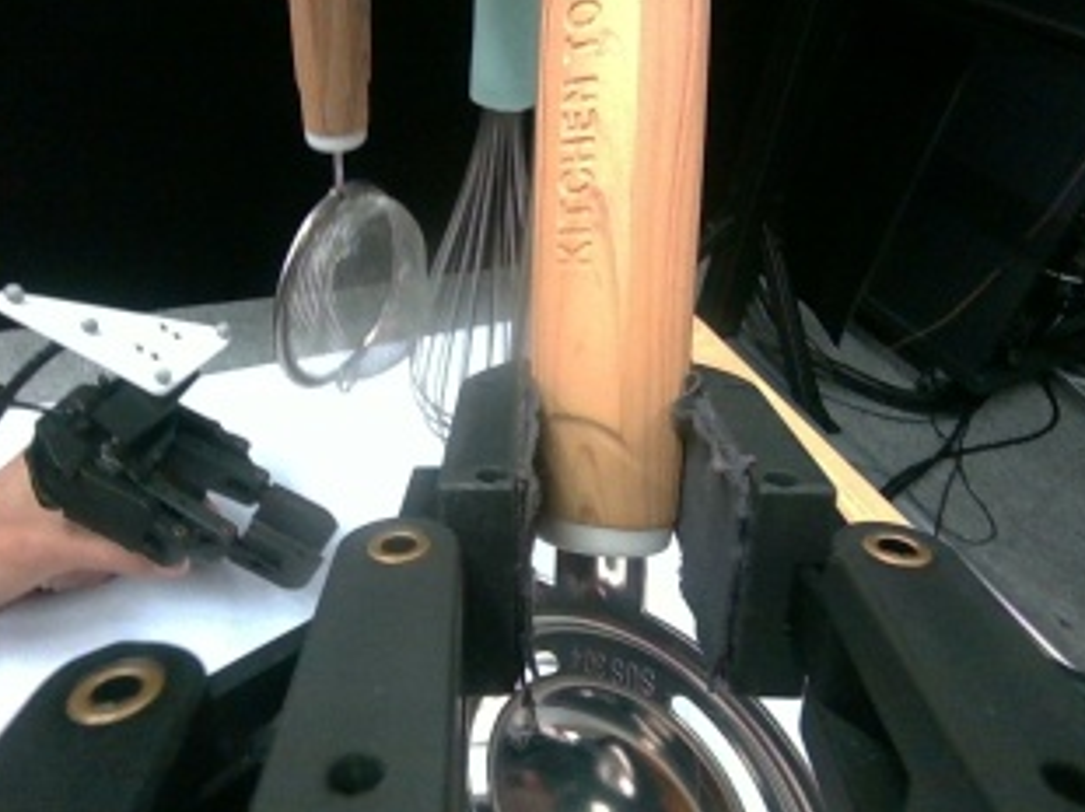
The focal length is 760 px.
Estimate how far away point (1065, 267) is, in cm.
151.8
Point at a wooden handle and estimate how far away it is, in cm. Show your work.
Position in the image: (624, 33)
Endpoints: (534, 261), (695, 267)
Apparent size = sqrt((695 - 534)^2 + (267 - 261)^2) = 161 px
Real size ≈ 2.1 cm
Distance = focal length * real size / apparent size = 760 * 2.1 / 161 = 9.9 cm
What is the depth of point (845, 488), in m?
0.54
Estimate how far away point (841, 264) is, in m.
1.56
